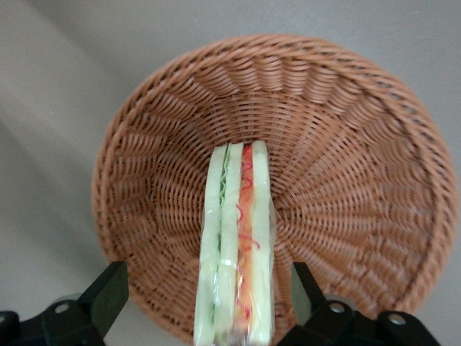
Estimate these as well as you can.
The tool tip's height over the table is twelve centimetres.
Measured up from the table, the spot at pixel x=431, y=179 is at six centimetres.
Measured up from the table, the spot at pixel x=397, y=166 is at three centimetres.
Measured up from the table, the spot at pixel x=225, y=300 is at eleven centimetres.
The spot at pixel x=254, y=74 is three centimetres above the table.
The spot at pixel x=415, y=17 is zero centimetres above the table.
